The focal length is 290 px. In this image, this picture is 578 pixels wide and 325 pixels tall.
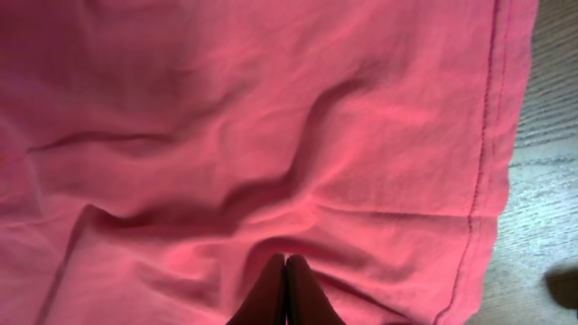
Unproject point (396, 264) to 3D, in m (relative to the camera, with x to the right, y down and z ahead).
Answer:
(0.069, 0.065, 0.184)

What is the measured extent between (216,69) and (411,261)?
16.5 cm

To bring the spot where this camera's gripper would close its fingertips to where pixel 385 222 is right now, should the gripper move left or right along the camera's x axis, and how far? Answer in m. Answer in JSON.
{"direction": "right", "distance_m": 0.060}

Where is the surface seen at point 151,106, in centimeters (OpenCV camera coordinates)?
(-8.3, -3.4, 18.0)

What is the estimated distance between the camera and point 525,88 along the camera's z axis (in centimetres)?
14.8

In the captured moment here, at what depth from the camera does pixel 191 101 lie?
175 mm

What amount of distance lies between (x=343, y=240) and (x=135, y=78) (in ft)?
0.53

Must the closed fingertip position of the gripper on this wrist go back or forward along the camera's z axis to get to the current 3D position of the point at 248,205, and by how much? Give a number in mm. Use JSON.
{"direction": "forward", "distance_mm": 92}

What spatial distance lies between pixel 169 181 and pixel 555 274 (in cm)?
24.8

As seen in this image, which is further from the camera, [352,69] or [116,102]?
[116,102]

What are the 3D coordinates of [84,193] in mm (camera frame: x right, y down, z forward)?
(-141, 23, 203)

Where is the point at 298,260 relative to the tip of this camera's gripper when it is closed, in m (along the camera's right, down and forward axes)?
(0.004, -0.006, -0.010)

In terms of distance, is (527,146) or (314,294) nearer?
(314,294)

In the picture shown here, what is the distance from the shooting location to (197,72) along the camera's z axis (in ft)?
0.55

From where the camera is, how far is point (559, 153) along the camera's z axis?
0.508 ft

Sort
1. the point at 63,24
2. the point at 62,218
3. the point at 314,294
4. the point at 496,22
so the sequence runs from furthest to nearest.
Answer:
1. the point at 62,218
2. the point at 63,24
3. the point at 496,22
4. the point at 314,294

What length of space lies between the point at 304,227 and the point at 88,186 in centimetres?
15.1

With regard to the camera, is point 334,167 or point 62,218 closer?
point 334,167

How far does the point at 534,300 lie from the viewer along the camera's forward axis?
18.4 cm

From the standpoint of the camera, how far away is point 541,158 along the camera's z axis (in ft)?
0.52

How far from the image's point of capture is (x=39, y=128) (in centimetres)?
19.4

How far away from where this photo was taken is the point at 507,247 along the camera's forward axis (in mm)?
176

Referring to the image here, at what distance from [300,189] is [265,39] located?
8.7 cm

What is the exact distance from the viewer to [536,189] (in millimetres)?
163

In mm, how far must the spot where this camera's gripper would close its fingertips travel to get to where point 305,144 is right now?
90

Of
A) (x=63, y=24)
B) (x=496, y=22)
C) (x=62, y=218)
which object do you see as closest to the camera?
(x=496, y=22)
